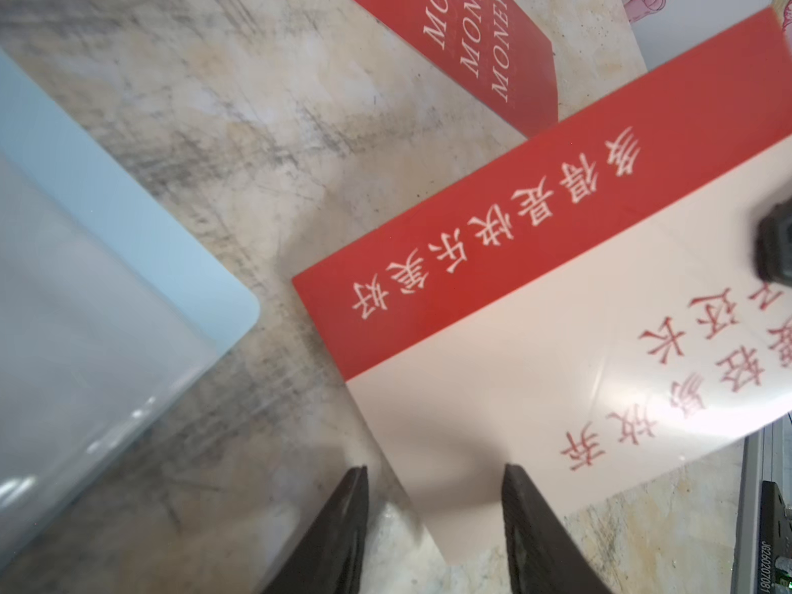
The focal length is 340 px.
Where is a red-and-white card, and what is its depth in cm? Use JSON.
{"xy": [551, 325], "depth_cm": 8.6}
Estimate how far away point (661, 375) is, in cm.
8.6
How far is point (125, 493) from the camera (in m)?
0.069
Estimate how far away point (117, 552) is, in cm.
6.7
